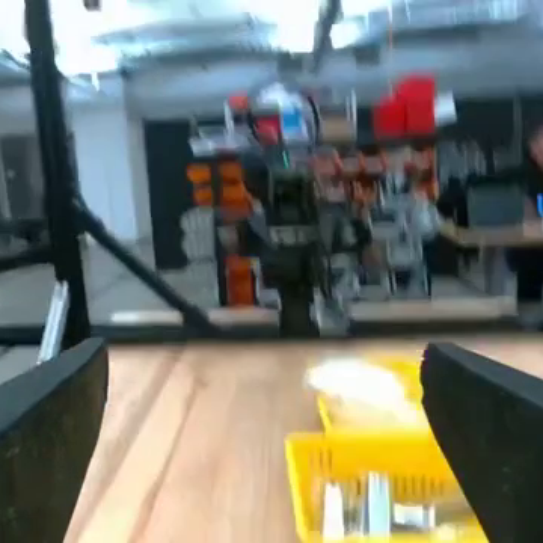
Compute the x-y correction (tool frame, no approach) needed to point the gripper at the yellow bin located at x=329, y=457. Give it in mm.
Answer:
Right: 79 mm and down: 210 mm
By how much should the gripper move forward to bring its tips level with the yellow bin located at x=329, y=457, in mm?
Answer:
208 mm
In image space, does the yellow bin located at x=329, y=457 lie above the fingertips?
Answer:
No
